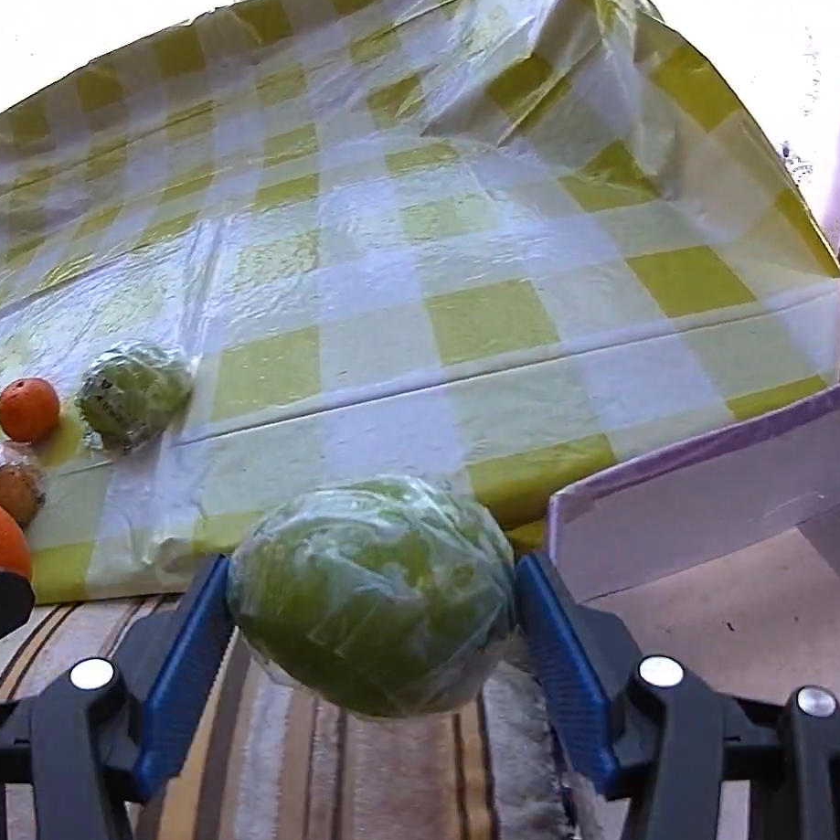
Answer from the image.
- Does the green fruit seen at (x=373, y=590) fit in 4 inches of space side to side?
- yes
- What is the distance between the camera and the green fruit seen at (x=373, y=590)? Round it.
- I'd say 10 centimetres.
